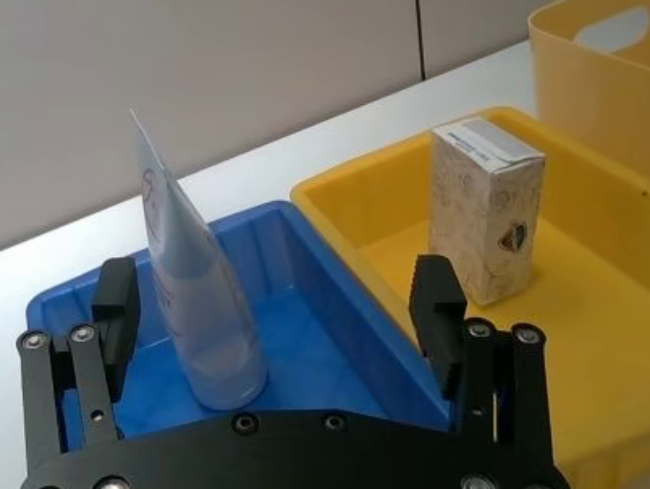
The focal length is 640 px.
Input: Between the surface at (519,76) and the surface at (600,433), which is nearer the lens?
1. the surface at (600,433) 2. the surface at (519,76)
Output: 1.
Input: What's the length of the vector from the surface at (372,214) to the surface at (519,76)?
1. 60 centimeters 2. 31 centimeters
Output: 2.
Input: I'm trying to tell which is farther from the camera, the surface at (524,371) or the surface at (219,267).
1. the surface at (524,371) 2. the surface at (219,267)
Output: 2.
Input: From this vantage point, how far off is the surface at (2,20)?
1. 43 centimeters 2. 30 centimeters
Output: 1.
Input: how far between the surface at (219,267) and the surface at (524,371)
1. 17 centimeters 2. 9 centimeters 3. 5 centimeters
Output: 1.
